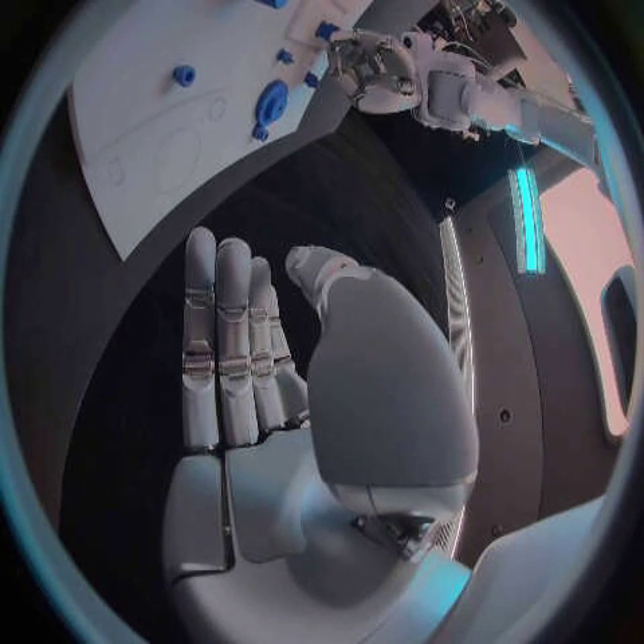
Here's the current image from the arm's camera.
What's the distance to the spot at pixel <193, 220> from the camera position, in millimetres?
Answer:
246
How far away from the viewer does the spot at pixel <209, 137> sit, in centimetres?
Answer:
14.8
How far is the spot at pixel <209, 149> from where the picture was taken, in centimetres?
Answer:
16.4
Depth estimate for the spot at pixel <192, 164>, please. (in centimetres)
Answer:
15.3
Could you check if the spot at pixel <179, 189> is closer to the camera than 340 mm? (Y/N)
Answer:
Y
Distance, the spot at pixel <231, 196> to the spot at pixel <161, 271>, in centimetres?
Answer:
18.9
